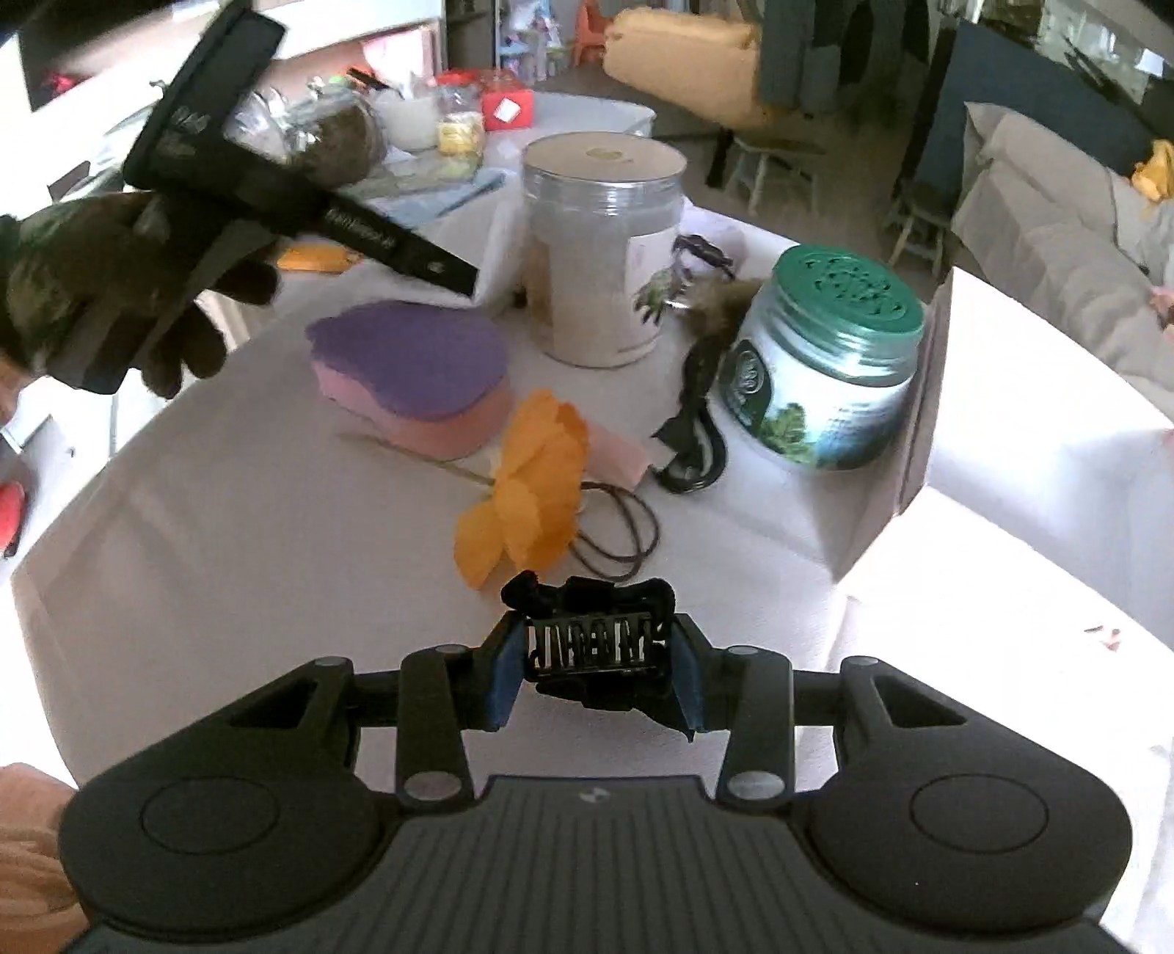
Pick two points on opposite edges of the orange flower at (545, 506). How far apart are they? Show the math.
Physical size ~ 3.1 cm
Edge pixels: (495, 480), (576, 523)
Apparent size = sqrt((576 - 495)**2 + (523 - 480)**2) = 92 px
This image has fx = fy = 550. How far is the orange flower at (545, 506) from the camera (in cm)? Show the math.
Distance from the camera = focal length * physical size / apparent size = 550 * 3.1 / 92 = 18.5 cm
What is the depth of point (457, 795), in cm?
5.3
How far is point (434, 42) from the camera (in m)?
1.597
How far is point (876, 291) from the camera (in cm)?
18.9
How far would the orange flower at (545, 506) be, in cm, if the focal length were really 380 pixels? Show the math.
Distance from the camera = focal length * physical size / apparent size = 380 * 3.1 / 92 = 12.8 cm
